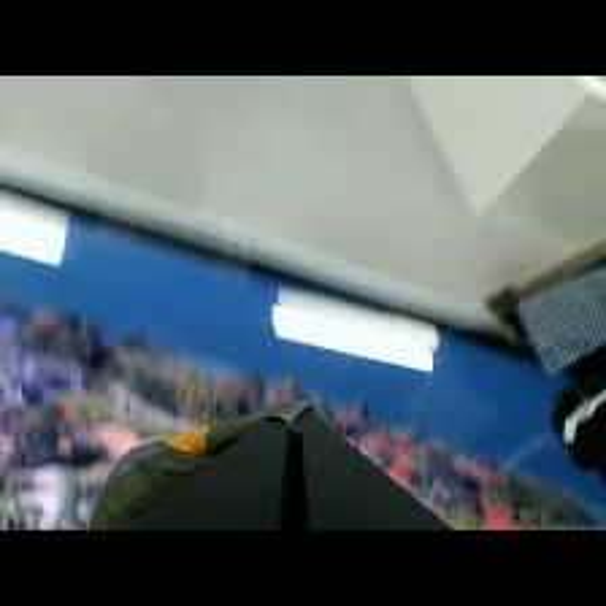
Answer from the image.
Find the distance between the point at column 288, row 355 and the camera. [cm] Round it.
The depth is 93 cm.
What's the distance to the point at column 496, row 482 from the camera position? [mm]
Roughly 960 mm from the viewpoint.
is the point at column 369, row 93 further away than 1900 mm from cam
No.
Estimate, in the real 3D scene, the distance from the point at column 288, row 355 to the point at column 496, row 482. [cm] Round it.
Estimated: 36 cm.
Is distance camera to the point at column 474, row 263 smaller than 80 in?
Yes.
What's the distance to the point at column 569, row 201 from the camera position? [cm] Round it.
It's about 101 cm away.
